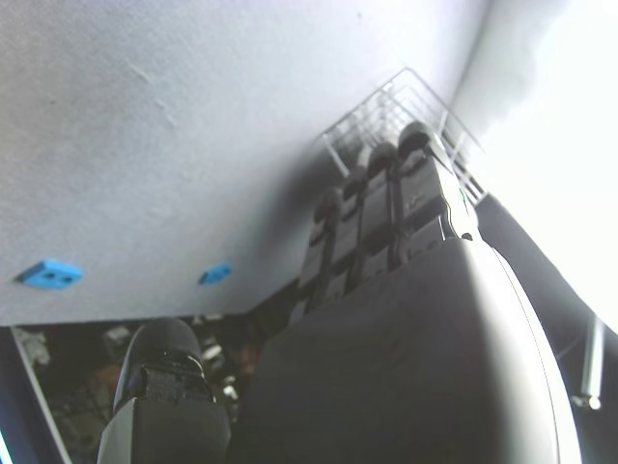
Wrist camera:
### How much distance separates the camera from the surface at (225, 180)? I need it in metres. Number only.
0.335

### How much distance separates the camera from the surface at (121, 118)? I need it in metres. Number only.
0.206

### How much distance separates the camera from the surface at (207, 161)? I need it in metres. Number only.
0.293

### How much distance separates the camera from the surface at (586, 105)? I need it in metres. Number only.
0.361

### How much distance separates the camera from the surface at (585, 355)? I need it in metres. Number only.
0.657

